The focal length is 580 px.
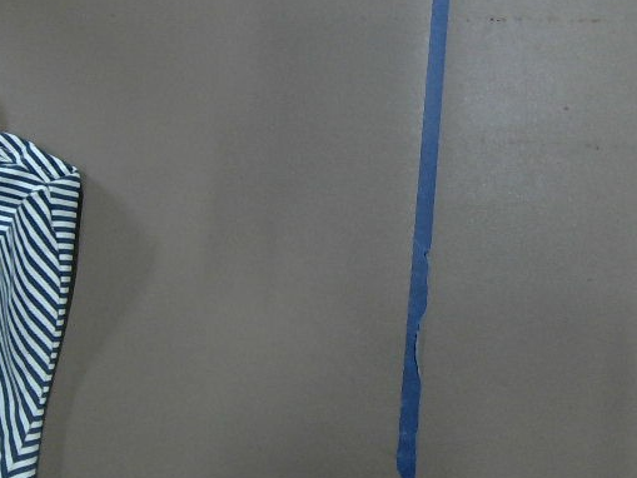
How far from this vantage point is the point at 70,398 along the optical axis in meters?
0.338

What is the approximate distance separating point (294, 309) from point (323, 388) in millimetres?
46

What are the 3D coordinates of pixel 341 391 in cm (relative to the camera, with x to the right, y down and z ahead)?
(1.2, 8.1, 31.1)

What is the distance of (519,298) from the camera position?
30.5 cm

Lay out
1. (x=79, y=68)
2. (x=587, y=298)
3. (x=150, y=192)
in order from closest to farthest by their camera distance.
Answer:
(x=587, y=298) → (x=150, y=192) → (x=79, y=68)

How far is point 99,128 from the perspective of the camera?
0.375 metres

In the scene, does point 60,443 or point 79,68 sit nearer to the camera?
point 60,443

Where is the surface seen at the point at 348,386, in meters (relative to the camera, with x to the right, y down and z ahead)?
(0.016, 0.079, 0.310)

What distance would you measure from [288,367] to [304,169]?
11.4cm

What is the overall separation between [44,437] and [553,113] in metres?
0.342

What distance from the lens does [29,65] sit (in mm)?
395

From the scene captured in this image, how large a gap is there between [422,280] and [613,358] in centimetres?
10.5

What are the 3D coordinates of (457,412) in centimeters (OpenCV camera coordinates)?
(7.2, 9.0, 29.8)

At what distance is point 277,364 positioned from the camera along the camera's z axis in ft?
1.049

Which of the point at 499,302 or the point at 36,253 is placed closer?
the point at 499,302

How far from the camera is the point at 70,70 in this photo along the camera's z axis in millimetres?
388

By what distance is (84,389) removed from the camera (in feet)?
1.108

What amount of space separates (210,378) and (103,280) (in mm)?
90

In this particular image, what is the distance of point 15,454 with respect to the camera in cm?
32.3

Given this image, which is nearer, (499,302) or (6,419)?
(499,302)

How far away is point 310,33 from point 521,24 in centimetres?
12.8

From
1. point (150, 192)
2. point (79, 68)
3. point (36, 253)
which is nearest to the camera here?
point (36, 253)

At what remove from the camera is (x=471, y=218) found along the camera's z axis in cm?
32.0
